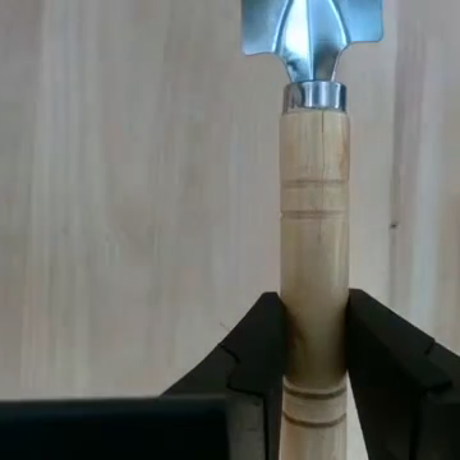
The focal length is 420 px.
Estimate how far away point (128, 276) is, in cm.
16.9
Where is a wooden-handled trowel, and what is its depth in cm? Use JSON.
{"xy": [300, 30], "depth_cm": 8.7}
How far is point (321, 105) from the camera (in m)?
0.088
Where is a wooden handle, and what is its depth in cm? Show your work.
Position in the image: (314, 161)
Endpoints: (281, 284), (348, 284)
Size in the image = 348 - 281 = 67 px
Real size ≈ 1.5 cm
Depth = focal length · real size / size in the image = 420 · 1.5 / 67 = 9.4 cm
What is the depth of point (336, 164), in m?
0.090
